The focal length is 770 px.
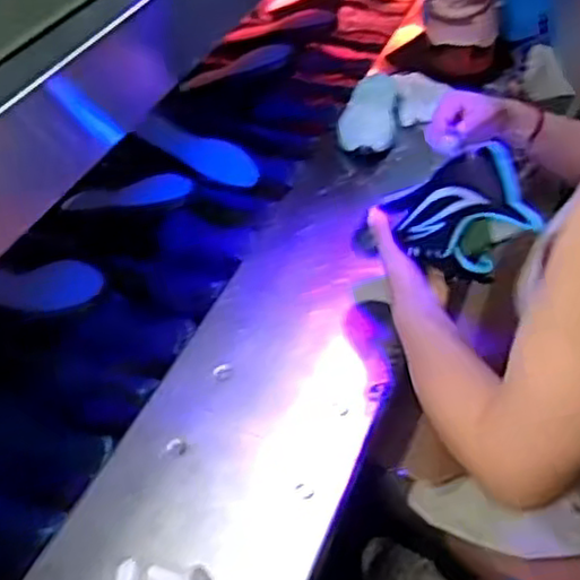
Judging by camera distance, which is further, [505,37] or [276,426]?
[505,37]

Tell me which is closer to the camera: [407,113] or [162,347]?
[162,347]

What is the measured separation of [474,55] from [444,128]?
545mm

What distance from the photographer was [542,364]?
592 millimetres

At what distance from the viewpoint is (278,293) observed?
91.5cm

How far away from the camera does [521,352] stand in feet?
1.995

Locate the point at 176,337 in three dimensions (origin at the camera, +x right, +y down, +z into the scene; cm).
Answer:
(-13.8, 5.8, 94.3)

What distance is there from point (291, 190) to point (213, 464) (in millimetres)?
468

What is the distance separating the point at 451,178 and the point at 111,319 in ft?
1.480

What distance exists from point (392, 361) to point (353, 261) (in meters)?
0.143

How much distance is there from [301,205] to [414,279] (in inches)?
12.55

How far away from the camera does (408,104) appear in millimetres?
1186

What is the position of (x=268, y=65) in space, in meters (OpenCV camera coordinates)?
(-0.035, -0.366, 1.232)

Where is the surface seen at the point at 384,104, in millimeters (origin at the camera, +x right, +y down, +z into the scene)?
(146, -285, 1173)

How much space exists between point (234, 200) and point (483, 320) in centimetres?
38.2

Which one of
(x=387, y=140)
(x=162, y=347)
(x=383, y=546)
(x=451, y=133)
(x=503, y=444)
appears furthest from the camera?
(x=383, y=546)

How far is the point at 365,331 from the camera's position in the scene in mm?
871

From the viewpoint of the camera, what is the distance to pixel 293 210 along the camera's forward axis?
1.058 meters

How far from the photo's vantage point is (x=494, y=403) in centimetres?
62.6

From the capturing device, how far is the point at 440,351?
2.348 ft

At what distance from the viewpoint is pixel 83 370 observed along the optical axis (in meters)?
0.914

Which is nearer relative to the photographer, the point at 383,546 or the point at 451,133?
the point at 451,133

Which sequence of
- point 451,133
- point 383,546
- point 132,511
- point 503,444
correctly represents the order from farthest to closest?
point 383,546, point 451,133, point 132,511, point 503,444
